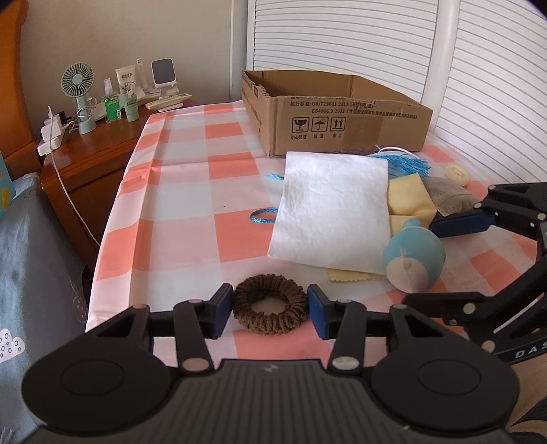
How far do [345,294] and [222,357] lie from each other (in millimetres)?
93

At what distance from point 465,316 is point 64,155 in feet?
2.41

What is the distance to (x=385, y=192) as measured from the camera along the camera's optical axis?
0.709ft

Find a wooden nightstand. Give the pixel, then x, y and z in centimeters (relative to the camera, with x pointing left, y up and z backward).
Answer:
[89, 161], at (38.8, 14.9, -43.5)

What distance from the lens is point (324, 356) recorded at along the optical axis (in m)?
0.14

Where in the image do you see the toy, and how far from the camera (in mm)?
(412, 261), 145 mm

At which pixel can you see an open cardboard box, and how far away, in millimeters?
[335,116], 275 millimeters

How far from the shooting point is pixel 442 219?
184mm

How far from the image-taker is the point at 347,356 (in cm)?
6.2

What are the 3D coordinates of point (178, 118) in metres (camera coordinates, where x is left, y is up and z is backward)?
(0.162, 0.201, -0.408)

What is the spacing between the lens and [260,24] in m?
0.75

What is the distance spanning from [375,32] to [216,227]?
66.2 cm

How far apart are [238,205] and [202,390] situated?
19.9 centimetres

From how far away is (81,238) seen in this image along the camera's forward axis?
1.675ft

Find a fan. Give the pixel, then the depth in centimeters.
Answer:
(80, 99), 48.9 centimeters

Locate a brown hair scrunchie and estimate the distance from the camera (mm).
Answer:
(269, 307), 157 mm

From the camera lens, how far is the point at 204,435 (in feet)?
0.12

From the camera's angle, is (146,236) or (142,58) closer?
(146,236)

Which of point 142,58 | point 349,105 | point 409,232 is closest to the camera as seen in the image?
point 409,232

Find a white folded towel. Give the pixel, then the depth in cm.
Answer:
(333, 208), 20.9 cm

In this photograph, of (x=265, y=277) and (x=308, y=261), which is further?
(x=308, y=261)

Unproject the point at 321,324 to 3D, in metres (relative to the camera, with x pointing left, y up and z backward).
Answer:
(-0.024, -0.043, -0.110)

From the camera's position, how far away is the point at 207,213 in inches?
8.94
